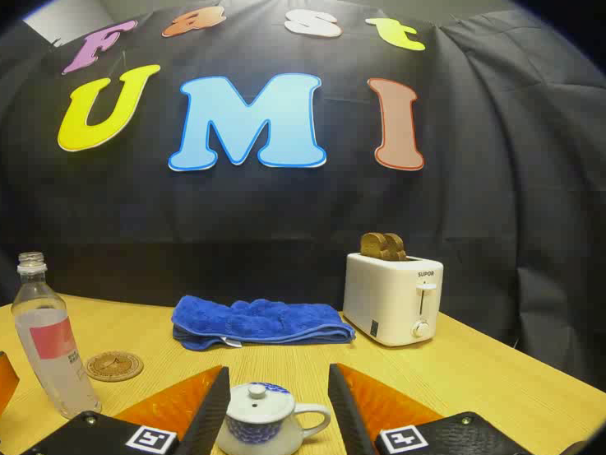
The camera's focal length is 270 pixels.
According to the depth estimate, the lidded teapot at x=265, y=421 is 13.0 centimetres from the camera.
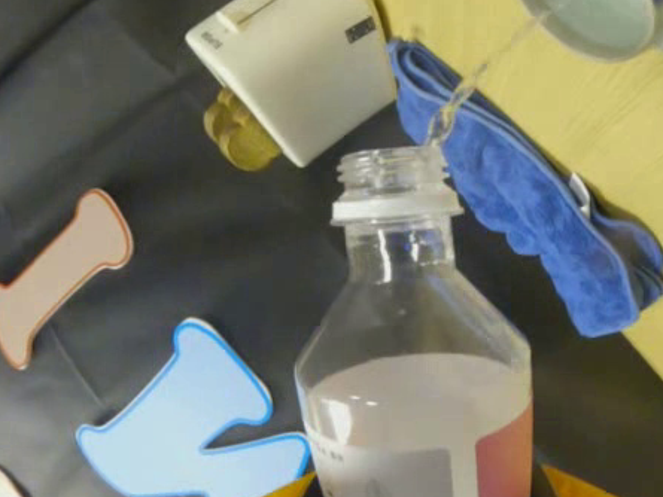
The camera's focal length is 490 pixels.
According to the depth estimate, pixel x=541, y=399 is 46.0 centimetres from the camera.
